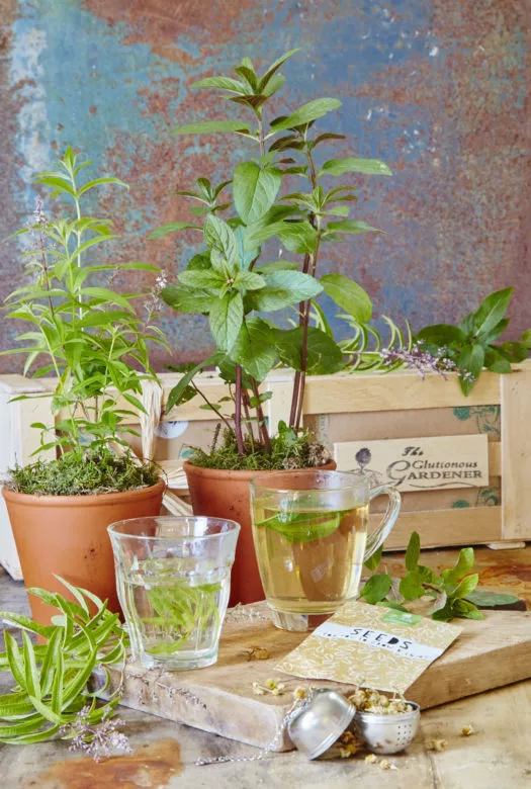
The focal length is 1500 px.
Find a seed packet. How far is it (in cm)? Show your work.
Position in the image: (371, 648)
Edge pixels: (276, 667), (458, 634)
Size in pixels = √((458 - 276)² + (667 - 634)²) = 185 px
Physical size ≈ 11.8 cm
Distance from the camera = focal length × physical size / size in pixels = 1500 × 11.8 / 185 = 95.7 cm
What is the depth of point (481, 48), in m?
1.70
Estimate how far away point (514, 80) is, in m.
1.71
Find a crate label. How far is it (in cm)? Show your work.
Position in the image: (419, 461)
Edge pixels: (336, 459), (488, 463)
Size in pixels = √((488 - 336)² + (463 - 459)²) = 152 px
Physical size ≈ 15.0 cm
Distance from the camera = focal length × physical size / size in pixels = 1500 × 15.0 / 152 = 148.0 cm
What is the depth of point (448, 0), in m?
1.68
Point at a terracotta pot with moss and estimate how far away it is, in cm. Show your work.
Position in the image: (237, 502)
Edge pixels: (231, 603), (285, 429)
Size in pixels = √((285 - 231)² + (603 - 429)²) = 182 px
Physical size ≈ 13.5 cm
Distance from the camera = focal length × physical size / size in pixels = 1500 × 13.5 / 182 = 111.3 cm
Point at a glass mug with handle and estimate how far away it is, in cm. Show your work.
Position in the image: (315, 541)
Edge pixels: (284, 628), (337, 472)
Size in pixels = √((337 - 284)² + (628 - 472)²) = 165 px
Physical size ≈ 11.0 cm
Distance from the camera = focal length × physical size / size in pixels = 1500 × 11.0 / 165 = 100.0 cm
